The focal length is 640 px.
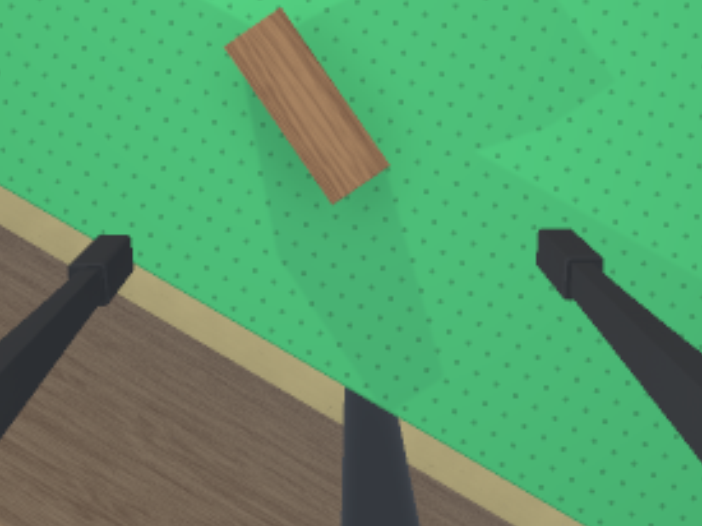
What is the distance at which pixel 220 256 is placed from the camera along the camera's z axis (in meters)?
0.451

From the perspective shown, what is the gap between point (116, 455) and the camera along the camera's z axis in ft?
2.960

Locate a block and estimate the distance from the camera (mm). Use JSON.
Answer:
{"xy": [307, 105], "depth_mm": 375}

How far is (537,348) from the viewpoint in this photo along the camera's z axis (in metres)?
0.461

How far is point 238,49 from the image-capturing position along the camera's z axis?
0.369m

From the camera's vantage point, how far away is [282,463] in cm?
115.0

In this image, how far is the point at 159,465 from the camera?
3.081 ft

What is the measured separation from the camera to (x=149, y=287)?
141.8 cm

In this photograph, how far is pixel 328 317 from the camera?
457 mm
